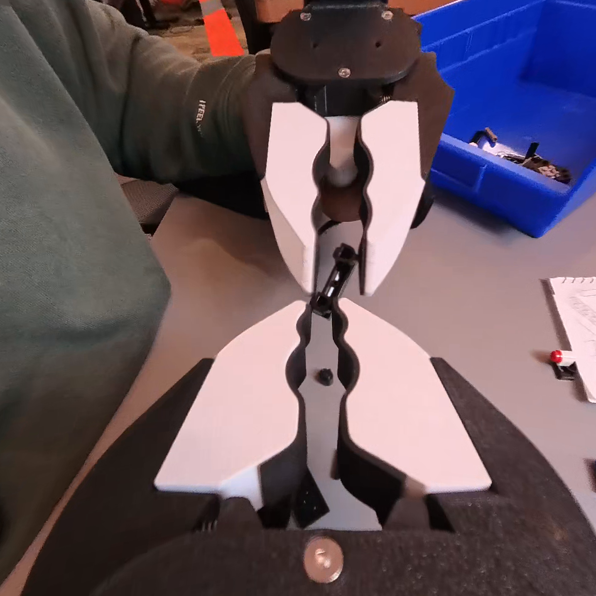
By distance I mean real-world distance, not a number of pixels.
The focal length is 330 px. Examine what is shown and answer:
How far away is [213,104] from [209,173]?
0.06 meters

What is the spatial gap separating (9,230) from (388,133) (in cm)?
19.1

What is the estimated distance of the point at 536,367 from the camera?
0.633 ft

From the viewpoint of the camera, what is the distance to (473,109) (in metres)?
0.41

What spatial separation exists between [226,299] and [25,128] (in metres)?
0.14

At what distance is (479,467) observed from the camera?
0.06 metres

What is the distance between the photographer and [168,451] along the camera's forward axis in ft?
0.23

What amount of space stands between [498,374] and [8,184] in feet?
0.94

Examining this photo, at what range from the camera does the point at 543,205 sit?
232 millimetres

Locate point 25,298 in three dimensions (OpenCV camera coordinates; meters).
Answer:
(-0.140, 0.002, 0.186)

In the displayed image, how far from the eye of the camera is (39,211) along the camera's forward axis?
196 millimetres

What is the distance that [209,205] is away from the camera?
34.4 cm

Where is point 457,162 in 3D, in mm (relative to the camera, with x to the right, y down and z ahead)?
(130, -107, 270)

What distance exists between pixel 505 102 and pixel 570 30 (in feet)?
0.30

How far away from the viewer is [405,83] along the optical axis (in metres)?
0.16

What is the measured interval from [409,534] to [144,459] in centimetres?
5.3

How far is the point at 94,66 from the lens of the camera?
11.50 inches

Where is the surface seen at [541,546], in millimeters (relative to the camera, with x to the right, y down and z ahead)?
(40, 41, 48)
